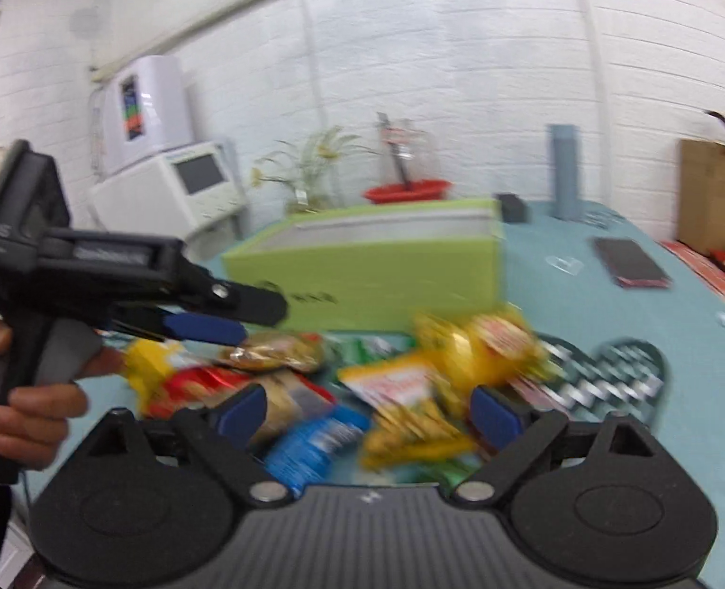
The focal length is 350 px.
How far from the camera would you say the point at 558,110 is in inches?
24.70

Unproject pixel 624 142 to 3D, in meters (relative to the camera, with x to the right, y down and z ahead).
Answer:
(0.605, -0.360, 0.598)

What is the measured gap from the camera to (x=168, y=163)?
0.732 metres

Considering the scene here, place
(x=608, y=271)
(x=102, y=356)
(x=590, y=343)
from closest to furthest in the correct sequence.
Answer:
(x=102, y=356)
(x=590, y=343)
(x=608, y=271)

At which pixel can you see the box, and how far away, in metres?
(386, 277), 0.309 metres

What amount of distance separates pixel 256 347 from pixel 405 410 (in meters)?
0.123

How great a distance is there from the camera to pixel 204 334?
223 millimetres

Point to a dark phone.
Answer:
[630, 267]

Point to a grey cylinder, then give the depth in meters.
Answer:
(565, 170), 0.554 meters

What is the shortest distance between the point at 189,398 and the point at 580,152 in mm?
858

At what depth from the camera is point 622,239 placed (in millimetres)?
428

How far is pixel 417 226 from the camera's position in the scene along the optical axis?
17.30 inches

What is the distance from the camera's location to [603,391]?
207mm

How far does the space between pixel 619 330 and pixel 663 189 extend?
668mm

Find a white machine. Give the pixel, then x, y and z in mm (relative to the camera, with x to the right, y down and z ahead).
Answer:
(173, 192), at (-457, -248, 742)

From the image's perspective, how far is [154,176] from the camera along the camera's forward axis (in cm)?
73.6

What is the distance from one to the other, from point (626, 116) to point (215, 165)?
1061 millimetres

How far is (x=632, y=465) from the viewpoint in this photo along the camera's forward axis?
0.050 meters

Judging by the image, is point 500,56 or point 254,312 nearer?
point 254,312

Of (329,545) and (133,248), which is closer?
(329,545)

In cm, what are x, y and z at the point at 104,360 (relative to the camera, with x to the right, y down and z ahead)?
(-13.6, 3.3, 14.7)
